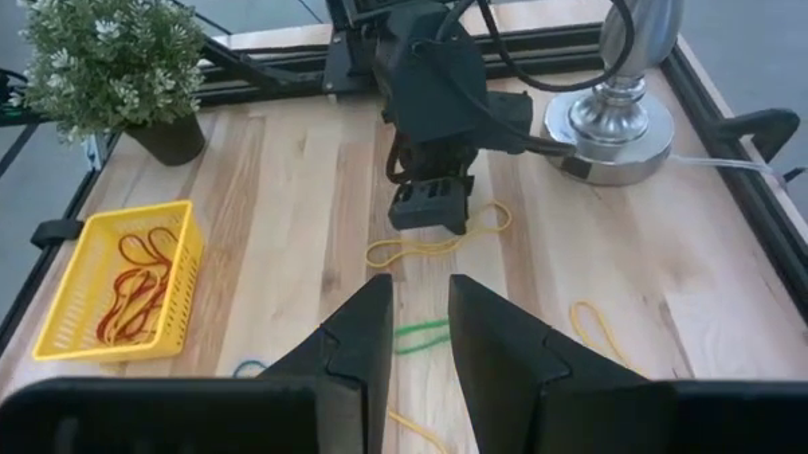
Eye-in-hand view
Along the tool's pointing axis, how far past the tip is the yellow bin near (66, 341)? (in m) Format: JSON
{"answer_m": 0.224}

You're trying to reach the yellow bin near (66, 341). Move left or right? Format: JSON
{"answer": "left"}

